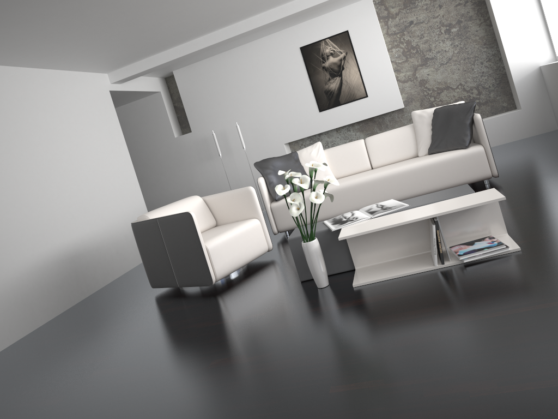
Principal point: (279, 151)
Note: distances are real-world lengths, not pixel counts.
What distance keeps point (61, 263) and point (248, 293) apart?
2.38 metres

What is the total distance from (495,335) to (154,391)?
5.21 feet

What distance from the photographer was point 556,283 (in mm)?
2170

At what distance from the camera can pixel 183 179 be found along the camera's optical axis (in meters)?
7.83

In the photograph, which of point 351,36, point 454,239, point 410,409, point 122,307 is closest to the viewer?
point 410,409

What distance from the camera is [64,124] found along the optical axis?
17.8ft

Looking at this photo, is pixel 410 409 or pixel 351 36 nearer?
pixel 410 409

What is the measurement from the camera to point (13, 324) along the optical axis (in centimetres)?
411

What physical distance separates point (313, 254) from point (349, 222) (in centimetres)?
32

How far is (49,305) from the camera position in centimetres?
452

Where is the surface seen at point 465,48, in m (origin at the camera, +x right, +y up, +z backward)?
(2.64, 1.46, -6.79)

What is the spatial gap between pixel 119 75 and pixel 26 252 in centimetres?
280

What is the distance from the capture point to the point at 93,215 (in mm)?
5438

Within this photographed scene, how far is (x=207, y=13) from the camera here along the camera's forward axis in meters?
5.20

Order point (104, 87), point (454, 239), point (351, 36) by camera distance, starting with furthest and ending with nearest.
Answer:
point (351, 36) → point (104, 87) → point (454, 239)

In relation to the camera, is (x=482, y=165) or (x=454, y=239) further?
(x=482, y=165)

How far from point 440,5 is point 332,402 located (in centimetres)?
622

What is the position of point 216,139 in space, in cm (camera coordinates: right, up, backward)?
(-97, 19, -738)

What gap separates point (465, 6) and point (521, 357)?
19.7ft

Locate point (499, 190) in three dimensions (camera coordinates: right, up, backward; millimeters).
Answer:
(1899, -333, -4123)

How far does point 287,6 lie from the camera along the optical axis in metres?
5.76

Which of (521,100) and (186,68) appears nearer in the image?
(521,100)

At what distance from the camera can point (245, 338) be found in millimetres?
2642
